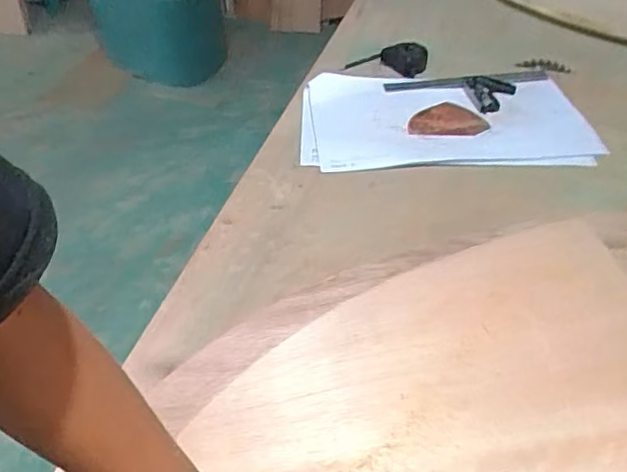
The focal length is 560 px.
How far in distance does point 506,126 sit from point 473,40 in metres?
0.19

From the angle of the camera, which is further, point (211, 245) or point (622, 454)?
point (211, 245)

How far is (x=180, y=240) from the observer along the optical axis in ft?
5.89

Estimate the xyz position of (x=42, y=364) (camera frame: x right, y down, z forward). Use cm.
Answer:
(-14.5, 6.8, 29.8)

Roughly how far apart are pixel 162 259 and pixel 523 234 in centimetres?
129.9

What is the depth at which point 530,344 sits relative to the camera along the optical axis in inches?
21.85

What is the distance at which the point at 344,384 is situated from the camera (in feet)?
1.75

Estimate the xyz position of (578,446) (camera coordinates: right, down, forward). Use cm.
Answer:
(23.0, 18.3, 48.5)

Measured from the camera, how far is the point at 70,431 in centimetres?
31.8

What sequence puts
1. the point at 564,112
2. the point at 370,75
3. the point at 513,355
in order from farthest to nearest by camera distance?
the point at 370,75 > the point at 564,112 > the point at 513,355

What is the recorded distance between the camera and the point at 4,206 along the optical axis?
0.734ft

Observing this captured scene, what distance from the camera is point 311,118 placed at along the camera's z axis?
2.880ft

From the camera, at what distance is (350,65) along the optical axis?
98.5cm

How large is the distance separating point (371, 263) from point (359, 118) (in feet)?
0.97

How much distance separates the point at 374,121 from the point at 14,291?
697mm

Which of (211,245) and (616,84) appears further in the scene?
(616,84)

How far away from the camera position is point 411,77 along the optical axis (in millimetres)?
970

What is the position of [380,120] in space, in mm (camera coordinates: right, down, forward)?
(104, -178, 862)

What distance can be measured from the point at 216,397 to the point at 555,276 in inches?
15.02

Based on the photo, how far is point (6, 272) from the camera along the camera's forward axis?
9.05 inches

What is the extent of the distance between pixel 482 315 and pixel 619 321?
0.14m

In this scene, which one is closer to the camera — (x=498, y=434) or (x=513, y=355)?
(x=498, y=434)

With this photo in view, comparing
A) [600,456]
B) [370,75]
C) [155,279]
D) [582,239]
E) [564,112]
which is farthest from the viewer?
[155,279]
